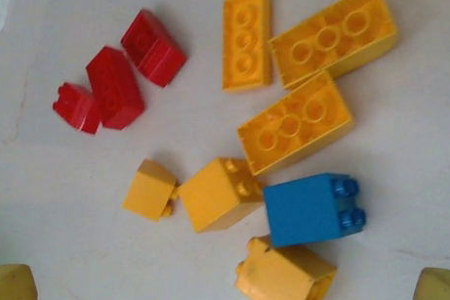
> In the picture, is moving to the blue brick @ (x=311, y=209) from the centre a move towards or away from the right edge?
towards
> Sliding a ruler held flat across the picture from its top edge downward, which of the blue brick @ (x=311, y=209) or the orange brick @ (x=286, y=282) does the ruler reach first?
the blue brick
> Suppose the picture is drawn on a screen starting at its bottom row. Which shows up first, the orange brick @ (x=286, y=282) or the blue brick @ (x=311, y=209)?
the orange brick
